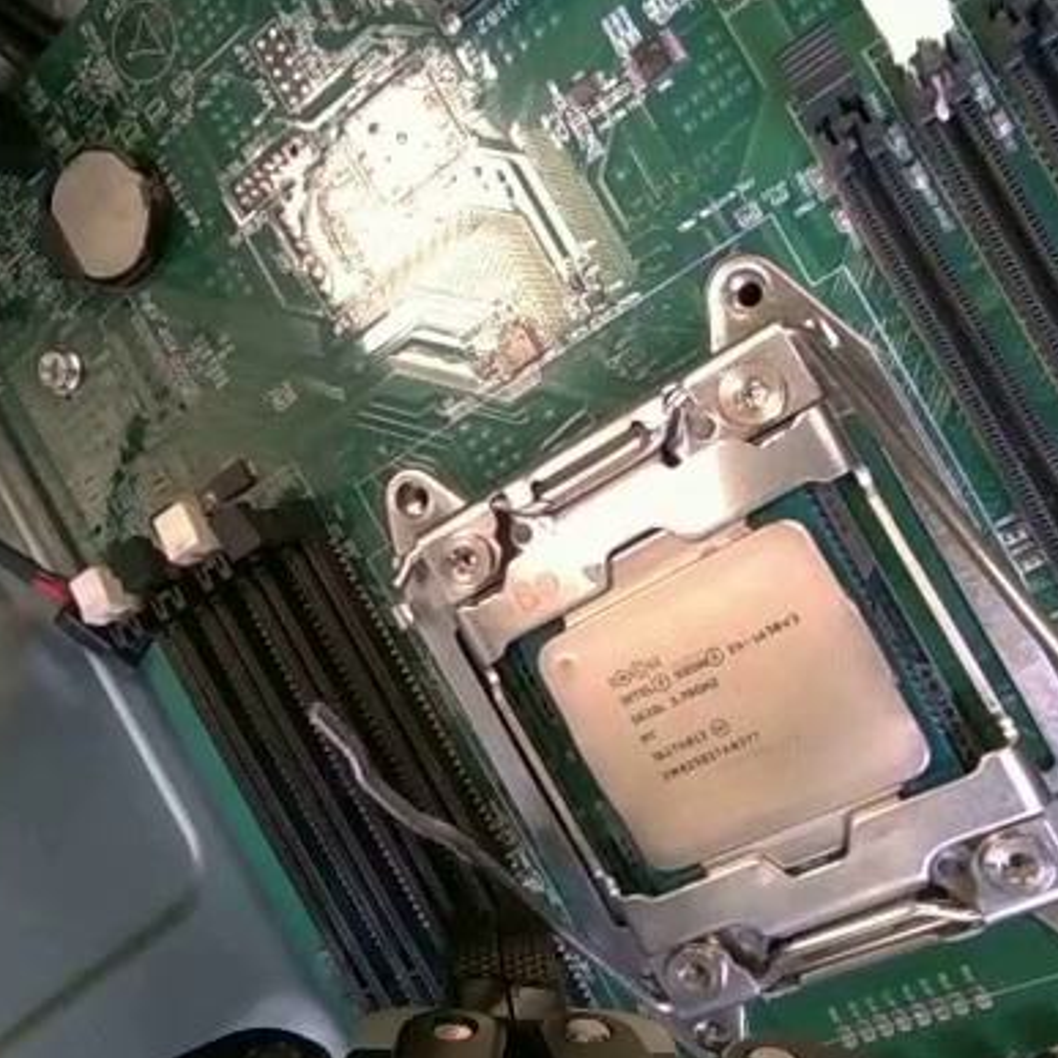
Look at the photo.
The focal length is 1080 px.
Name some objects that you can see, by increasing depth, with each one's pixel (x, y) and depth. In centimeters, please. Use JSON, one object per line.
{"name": "metal CPU socket", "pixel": [736, 698], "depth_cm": 14.2}
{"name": "black memory slot", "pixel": [367, 851], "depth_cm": 17.5}
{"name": "black memory slot", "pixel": [348, 928], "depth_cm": 17.8}

